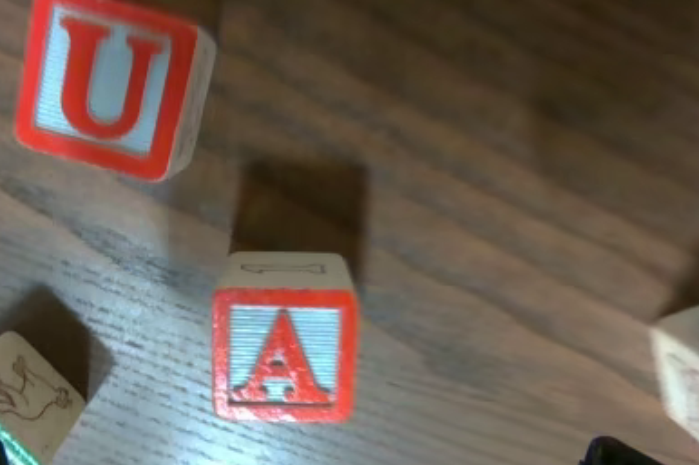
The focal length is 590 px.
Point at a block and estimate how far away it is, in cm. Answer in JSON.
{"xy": [116, 62], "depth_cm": 10.7}
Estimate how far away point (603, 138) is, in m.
0.141
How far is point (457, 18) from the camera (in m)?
0.134
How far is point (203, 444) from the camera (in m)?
0.163
